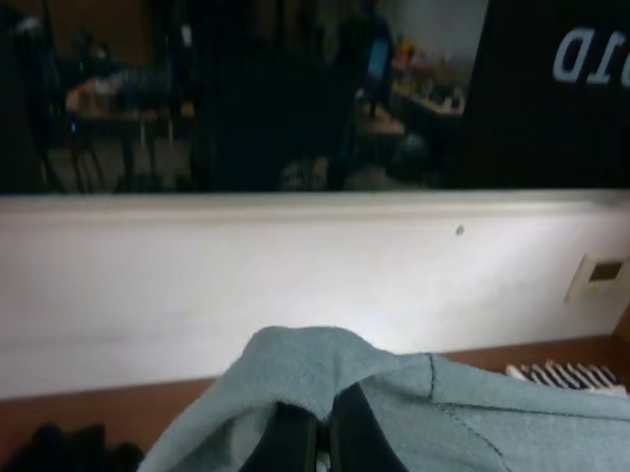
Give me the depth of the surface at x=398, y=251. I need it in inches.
Approximately 32.2 in.
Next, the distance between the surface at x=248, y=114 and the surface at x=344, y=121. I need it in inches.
Close to 6.2 in.
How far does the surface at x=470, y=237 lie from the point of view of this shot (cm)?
83.8 cm or so.
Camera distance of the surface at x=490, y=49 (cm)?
I'd say 69.7 cm.
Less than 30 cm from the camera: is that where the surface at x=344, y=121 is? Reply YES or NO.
NO.
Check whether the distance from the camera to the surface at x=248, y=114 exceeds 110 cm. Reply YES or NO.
NO.
